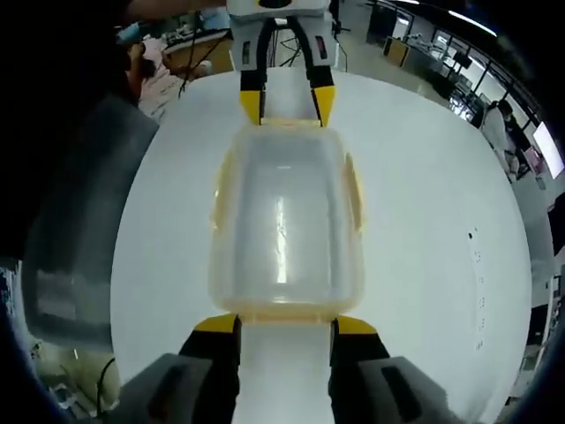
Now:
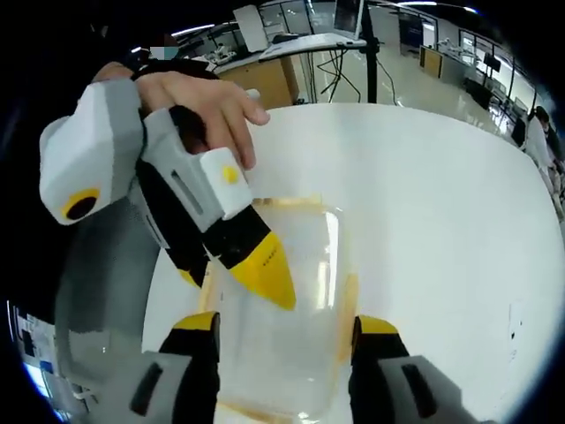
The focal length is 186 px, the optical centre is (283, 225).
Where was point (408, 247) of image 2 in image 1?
[355, 151]
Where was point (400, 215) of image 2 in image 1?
[347, 133]
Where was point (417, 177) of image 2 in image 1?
[360, 114]
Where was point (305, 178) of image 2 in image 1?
[271, 110]
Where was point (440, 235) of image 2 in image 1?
[381, 148]
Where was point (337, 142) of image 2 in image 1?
[296, 90]
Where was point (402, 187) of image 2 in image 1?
[348, 118]
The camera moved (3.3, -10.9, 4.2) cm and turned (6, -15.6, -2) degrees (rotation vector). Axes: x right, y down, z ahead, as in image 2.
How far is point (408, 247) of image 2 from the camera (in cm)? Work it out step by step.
In image 1: (355, 151)
Lens distortion: too large to triangulate
Estimated depth: about 18.3 cm
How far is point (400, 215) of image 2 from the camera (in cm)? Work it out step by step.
In image 1: (347, 133)
Lens distortion: too large to triangulate
Estimated depth: about 20.4 cm
